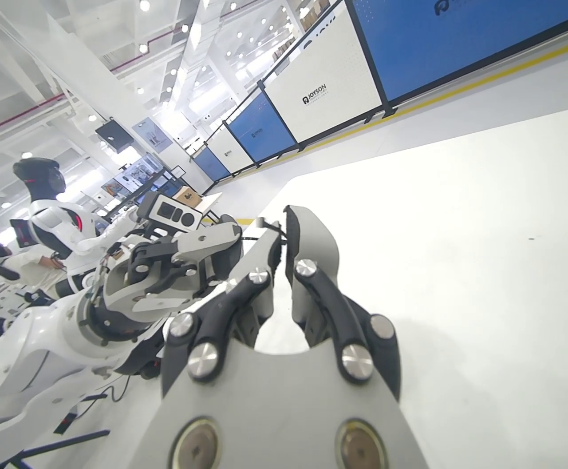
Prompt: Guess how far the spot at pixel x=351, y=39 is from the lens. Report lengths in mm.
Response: Roughly 1940 mm

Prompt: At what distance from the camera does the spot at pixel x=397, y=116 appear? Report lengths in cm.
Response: Roughly 200.2 cm

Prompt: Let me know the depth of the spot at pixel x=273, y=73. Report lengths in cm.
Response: Roughly 258.3 cm

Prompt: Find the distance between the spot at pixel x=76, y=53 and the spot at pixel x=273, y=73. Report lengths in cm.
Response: Roughly 415.2 cm

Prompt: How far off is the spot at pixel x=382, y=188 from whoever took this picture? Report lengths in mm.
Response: Roughly 376 mm

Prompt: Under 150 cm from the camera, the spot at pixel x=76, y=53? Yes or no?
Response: No

